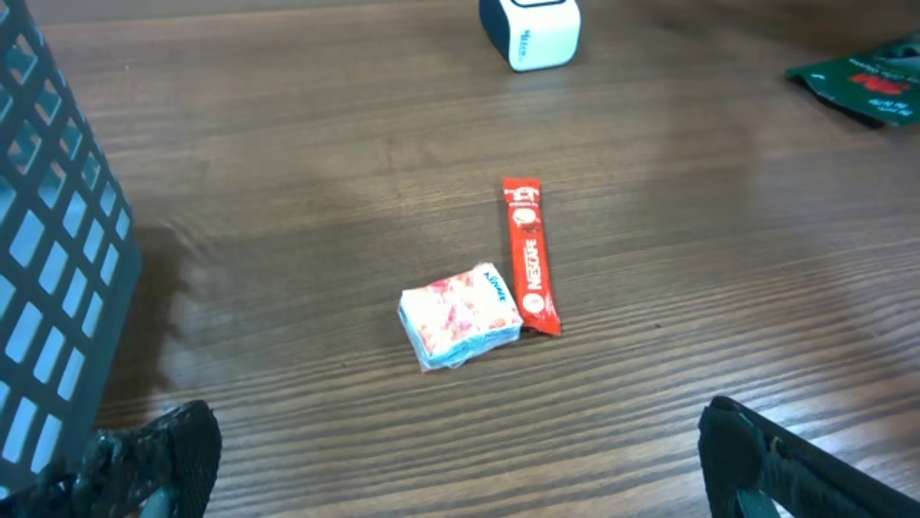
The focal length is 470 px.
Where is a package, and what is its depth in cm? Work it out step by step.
Pixel: (457, 314)
Endpoints: (410, 338), (509, 294)
Size in pixels = sqrt((509 - 410)^2 + (338 - 294)^2) = 108 px
True size: about 7.1 cm
Depth = focal length * true size / size in pixels = 470 * 7.1 / 108 = 30.9 cm
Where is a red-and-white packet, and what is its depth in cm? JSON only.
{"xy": [522, 187], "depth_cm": 40.7}
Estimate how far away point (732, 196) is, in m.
0.43
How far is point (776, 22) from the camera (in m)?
0.66
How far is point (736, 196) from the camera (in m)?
0.43
